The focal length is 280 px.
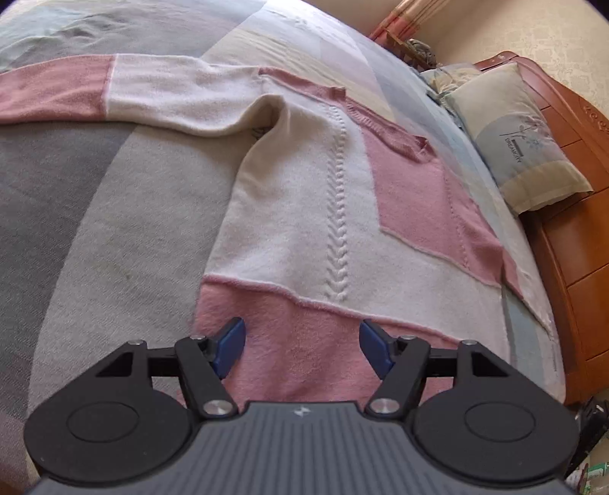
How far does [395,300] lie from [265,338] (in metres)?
0.131

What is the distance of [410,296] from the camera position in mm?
257

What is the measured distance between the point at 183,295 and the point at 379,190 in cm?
24.8

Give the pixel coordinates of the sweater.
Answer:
[343,213]

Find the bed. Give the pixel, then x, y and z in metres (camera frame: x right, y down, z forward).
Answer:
(95, 213), at (-0.132, -0.028, 0.145)

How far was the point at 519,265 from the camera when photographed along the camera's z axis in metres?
0.562

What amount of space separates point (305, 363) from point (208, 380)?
0.367 feet

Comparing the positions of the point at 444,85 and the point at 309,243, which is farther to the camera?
the point at 444,85

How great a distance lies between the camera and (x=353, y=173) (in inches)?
12.09

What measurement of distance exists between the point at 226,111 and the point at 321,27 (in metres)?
0.740

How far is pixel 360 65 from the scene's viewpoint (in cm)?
60.0

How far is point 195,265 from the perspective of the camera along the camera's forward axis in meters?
0.170

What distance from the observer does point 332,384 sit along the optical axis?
0.180 m

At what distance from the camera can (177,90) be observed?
22.2cm

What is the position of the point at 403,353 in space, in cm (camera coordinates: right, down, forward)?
(3.6, 3.4, 9.1)

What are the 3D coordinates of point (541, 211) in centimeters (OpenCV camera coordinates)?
(89.2, -16.9, 75.9)

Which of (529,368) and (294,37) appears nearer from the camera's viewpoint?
(529,368)

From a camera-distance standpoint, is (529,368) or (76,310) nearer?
(76,310)

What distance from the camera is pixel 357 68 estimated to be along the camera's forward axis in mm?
563
